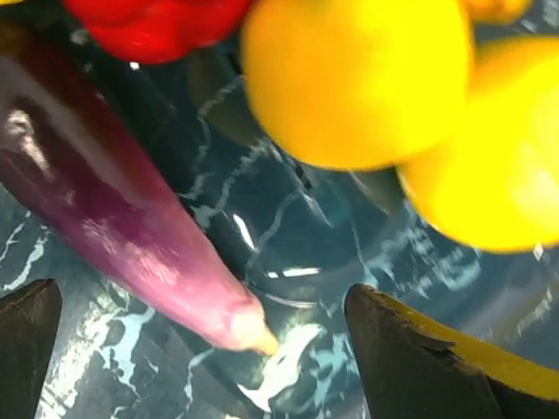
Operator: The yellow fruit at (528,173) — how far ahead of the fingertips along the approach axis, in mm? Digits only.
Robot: 41
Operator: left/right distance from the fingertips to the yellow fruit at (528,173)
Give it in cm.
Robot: 10.6 right
